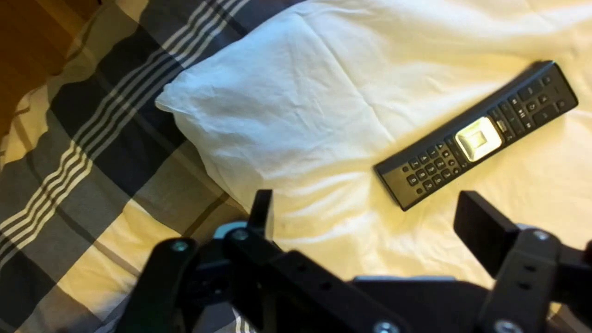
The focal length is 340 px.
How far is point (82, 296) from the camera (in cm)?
42.8
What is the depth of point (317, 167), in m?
0.342
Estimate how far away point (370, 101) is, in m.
0.336
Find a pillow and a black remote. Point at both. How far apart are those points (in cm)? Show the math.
Pillow: at (354, 72), depth ~ 33.4 cm
Black remote: at (537, 97), depth ~ 31.9 cm
Difference across the image ~ 17.2 cm
Depth difference = 33.4 - 31.9 = 1.5 cm
Straight-line distance = sqrt(difference across the image**2 + depth difference**2) = sqrt(17.2**2 + 1.5**2) = 17.3 cm
